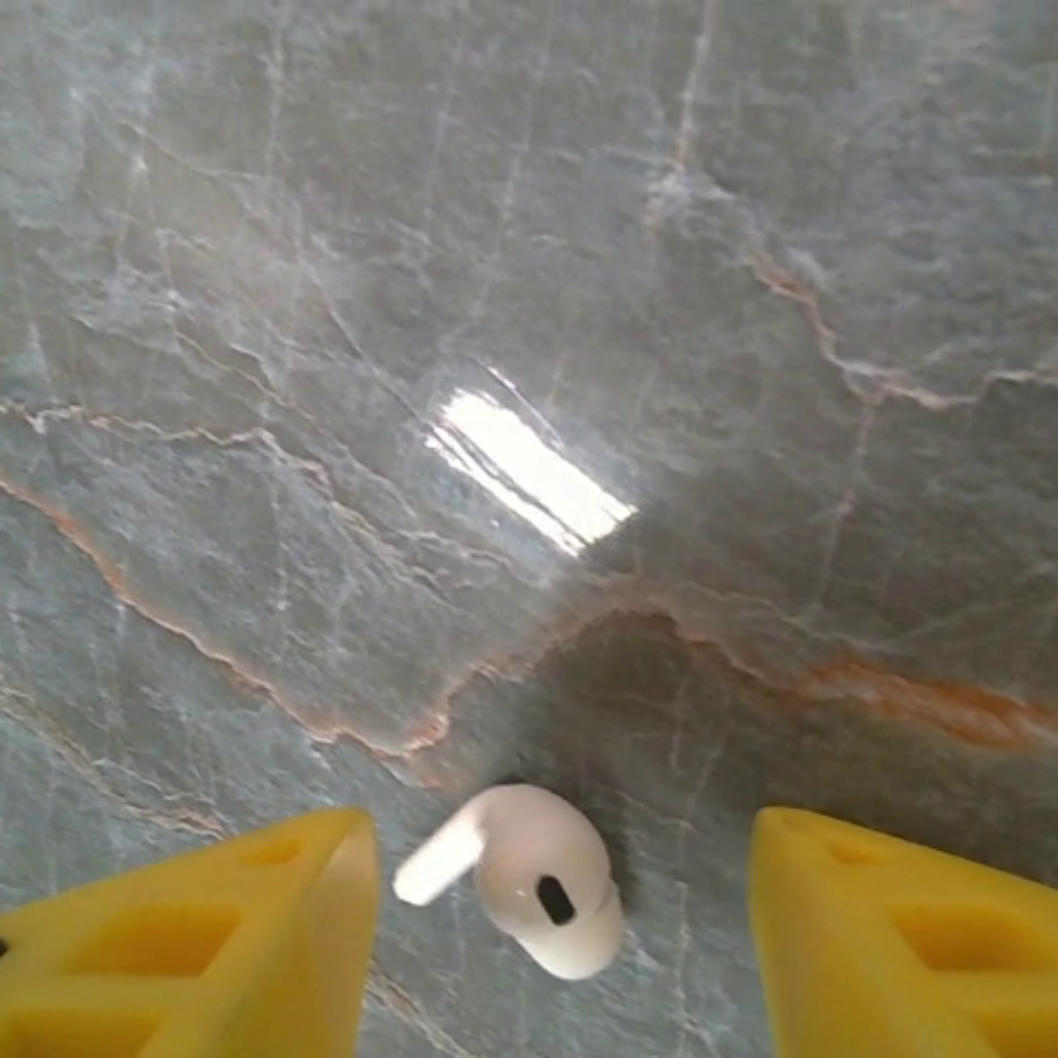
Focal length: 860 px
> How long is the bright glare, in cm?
2.4
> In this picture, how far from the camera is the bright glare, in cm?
9.5
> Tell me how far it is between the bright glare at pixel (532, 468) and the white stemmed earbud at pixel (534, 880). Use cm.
4.5
